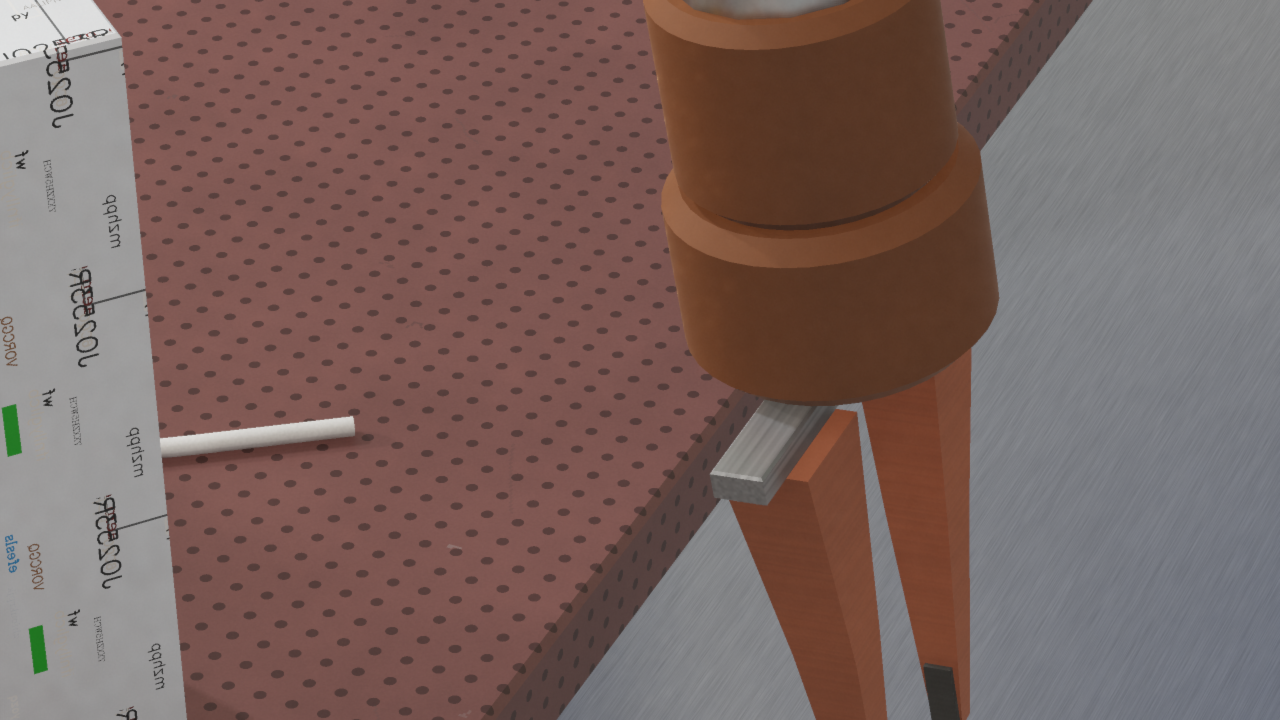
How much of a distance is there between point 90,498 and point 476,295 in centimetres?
24.7

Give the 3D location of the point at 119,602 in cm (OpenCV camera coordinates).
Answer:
(-11.3, 5.2, 89.5)

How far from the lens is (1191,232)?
8.324 ft

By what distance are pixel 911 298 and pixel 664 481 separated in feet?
1.076

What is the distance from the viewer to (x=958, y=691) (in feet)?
2.659

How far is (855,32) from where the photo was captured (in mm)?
688

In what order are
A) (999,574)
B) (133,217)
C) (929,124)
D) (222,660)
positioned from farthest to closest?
1. (999,574)
2. (222,660)
3. (133,217)
4. (929,124)

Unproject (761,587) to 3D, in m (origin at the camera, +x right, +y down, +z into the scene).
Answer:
(0.066, 0.124, 2.249)

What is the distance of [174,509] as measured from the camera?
103.0 cm

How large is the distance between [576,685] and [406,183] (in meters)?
0.201

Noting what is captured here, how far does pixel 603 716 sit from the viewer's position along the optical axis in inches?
85.05

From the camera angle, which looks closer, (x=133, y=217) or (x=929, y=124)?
(x=929, y=124)

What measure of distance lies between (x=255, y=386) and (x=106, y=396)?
0.686ft

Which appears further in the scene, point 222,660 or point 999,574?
point 999,574

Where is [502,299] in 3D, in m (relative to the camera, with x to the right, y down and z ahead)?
(-0.037, -0.016, 1.106)

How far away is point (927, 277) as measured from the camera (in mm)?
714

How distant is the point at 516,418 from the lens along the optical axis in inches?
41.76

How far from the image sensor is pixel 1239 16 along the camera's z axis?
275.5cm

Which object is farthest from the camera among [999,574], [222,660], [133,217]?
[999,574]

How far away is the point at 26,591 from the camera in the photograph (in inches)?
34.72

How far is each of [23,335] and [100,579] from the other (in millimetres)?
68

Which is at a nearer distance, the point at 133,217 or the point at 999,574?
the point at 133,217

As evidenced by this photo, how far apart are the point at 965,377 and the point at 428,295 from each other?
347mm
